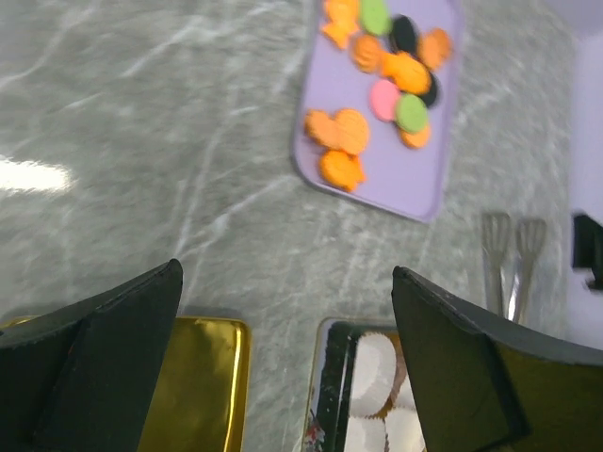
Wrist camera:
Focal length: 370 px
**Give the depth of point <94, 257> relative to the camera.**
10.1 inches.

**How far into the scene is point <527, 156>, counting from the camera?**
24.2 inches.

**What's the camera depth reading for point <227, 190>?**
12.3 inches.

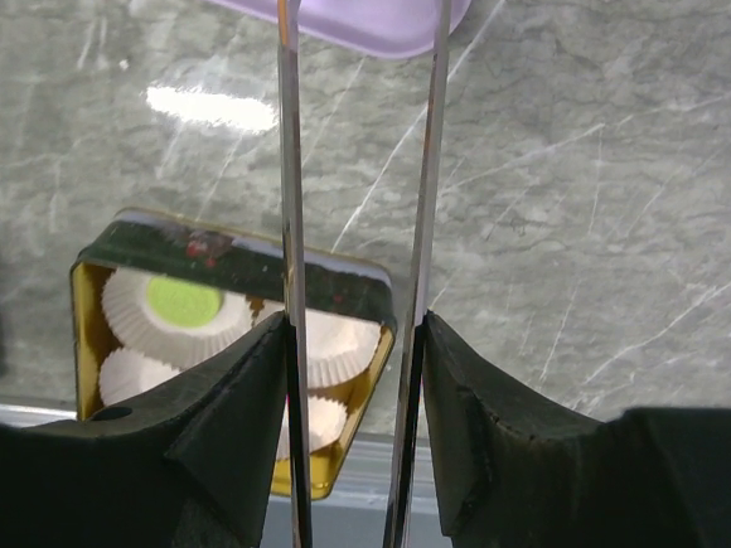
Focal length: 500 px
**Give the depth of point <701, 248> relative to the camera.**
11.9 inches.

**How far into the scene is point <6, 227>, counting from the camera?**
11.5 inches.

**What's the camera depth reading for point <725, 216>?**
11.4 inches.

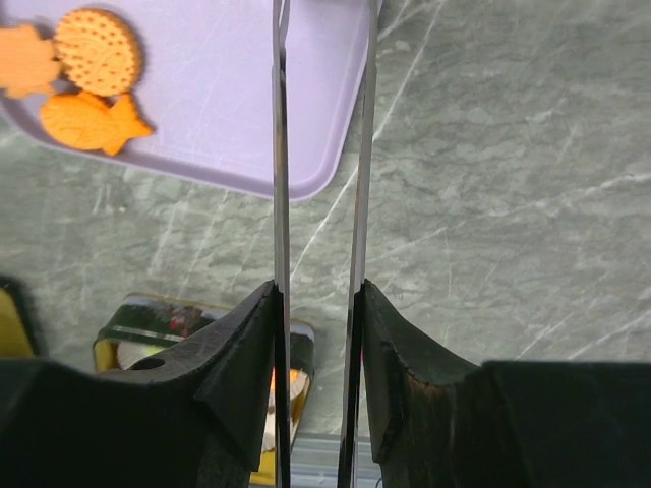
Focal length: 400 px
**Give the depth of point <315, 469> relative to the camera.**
18.5 inches.

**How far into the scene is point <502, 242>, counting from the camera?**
12.4 inches.

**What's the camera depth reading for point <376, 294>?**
5.0 inches.

